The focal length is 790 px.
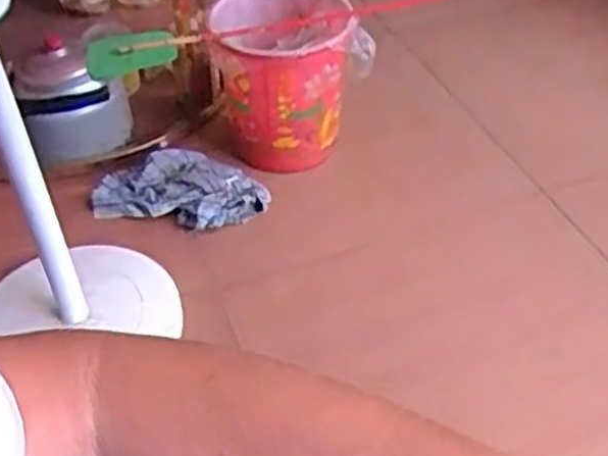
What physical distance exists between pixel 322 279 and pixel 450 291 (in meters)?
0.207

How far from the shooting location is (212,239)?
4.198 ft

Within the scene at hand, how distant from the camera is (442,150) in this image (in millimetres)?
1385

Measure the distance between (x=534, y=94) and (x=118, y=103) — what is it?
0.792m

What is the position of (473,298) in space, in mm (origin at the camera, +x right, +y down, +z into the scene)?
(275, 114, 1280)

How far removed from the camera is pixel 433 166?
1370mm

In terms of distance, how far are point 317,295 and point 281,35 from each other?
43.5 cm

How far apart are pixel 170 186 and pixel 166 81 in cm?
30.5

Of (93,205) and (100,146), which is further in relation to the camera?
(100,146)

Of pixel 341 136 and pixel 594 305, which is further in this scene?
pixel 341 136

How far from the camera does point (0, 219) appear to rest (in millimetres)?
1275

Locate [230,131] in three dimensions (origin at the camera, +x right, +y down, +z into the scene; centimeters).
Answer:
(-14.1, -18.4, 149.3)

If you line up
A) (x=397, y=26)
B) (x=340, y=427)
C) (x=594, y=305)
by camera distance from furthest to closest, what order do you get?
(x=397, y=26) → (x=594, y=305) → (x=340, y=427)

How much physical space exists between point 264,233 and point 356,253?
0.155m

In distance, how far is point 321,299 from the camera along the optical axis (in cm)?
127.6

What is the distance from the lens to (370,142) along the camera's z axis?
142.1 centimetres

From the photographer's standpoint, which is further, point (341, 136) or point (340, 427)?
point (341, 136)

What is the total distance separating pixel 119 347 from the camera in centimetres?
31.9

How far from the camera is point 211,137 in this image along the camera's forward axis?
4.943 ft

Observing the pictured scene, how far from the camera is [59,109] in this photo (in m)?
1.273

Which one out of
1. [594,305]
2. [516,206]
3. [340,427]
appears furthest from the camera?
[516,206]

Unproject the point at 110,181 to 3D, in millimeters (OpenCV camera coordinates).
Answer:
(-324, -79, 1309)

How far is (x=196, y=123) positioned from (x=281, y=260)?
1.189ft
